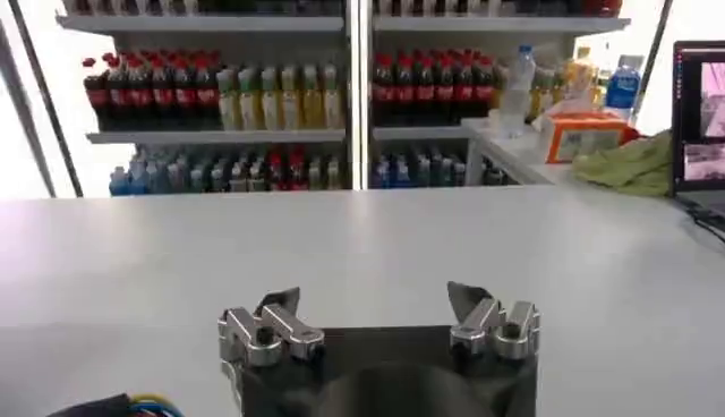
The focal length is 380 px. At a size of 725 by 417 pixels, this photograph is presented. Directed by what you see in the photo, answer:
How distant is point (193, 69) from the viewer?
1250mm

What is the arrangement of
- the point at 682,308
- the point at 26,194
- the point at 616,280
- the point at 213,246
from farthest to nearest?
1. the point at 26,194
2. the point at 213,246
3. the point at 616,280
4. the point at 682,308

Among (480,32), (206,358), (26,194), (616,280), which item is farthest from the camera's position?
(26,194)

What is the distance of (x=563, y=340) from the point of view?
0.33 m

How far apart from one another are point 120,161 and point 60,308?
76.85 inches

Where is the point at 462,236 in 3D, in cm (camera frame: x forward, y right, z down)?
(49.6, 12.7, 2.8)

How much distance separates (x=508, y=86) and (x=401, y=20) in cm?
45.3

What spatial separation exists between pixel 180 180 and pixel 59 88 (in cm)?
106.0

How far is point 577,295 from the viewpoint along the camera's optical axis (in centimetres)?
38.5

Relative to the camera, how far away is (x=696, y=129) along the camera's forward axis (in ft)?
1.96

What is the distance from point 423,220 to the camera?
536 millimetres

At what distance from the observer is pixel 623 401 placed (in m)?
0.27

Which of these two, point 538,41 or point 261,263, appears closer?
point 261,263

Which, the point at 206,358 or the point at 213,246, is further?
the point at 213,246

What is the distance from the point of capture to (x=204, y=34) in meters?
1.48

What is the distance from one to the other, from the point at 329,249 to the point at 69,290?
0.901 ft

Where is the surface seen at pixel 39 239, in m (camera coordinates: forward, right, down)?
(0.480, -0.425, 0.031)

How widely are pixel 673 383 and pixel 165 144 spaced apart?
5.517 feet

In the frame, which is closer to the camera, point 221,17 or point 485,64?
point 221,17

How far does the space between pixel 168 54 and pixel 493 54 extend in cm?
127.8

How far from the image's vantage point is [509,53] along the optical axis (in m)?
1.58

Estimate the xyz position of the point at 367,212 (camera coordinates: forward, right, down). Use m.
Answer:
(0.556, 0.001, -0.004)

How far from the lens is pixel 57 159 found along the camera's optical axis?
194.5 cm
